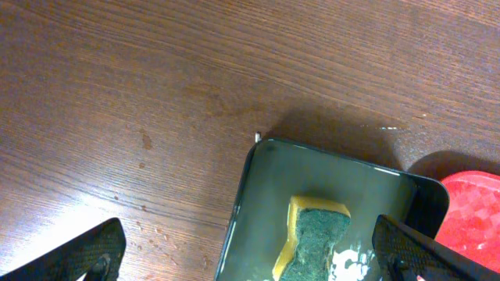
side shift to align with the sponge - Right by 0.065 metres.
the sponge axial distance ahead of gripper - 0.111 metres.
